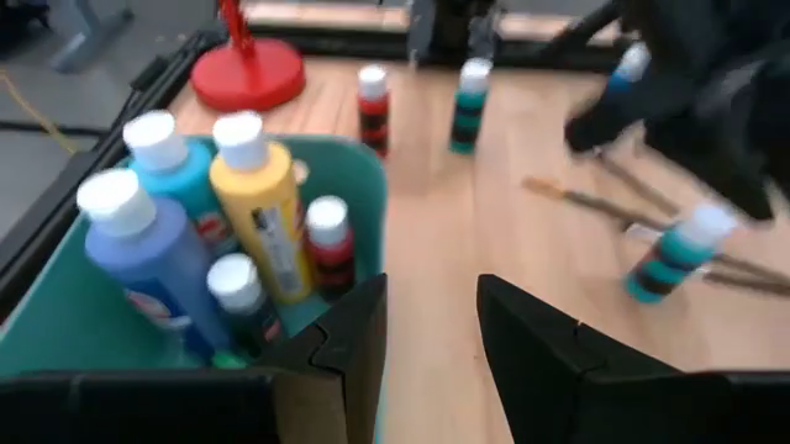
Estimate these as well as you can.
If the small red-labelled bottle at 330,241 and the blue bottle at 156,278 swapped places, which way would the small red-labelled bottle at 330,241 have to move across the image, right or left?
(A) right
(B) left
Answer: B
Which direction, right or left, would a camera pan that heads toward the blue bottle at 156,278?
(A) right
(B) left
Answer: B
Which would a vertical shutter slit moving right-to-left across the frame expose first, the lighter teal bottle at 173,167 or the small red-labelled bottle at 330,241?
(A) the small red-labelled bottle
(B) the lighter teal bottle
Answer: A
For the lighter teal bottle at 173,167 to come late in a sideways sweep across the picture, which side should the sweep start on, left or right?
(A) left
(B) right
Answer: B
